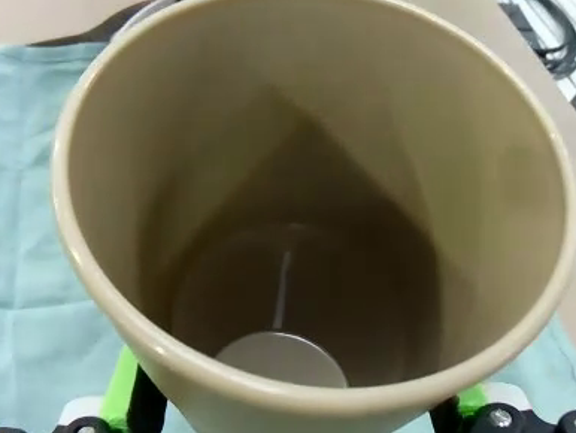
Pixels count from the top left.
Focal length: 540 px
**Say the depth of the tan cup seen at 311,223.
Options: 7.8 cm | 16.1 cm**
16.1 cm

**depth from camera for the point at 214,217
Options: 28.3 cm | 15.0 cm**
15.0 cm

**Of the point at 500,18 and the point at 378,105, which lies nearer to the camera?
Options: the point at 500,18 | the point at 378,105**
the point at 378,105

